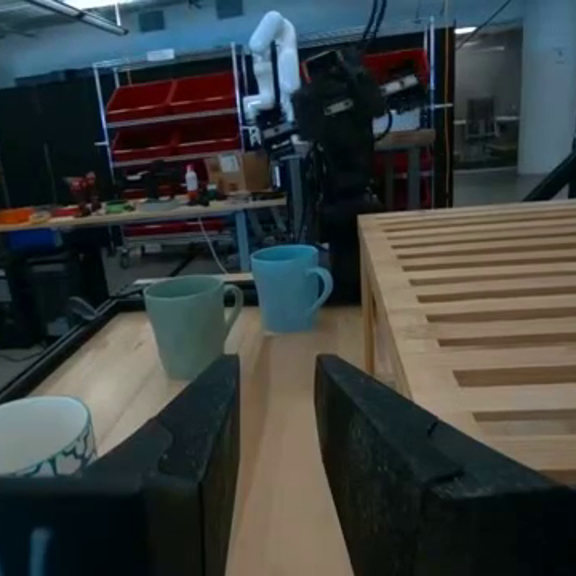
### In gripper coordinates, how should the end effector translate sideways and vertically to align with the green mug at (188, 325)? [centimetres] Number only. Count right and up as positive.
-6.6, -16.4

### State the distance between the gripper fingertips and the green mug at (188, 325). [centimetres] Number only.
44.6

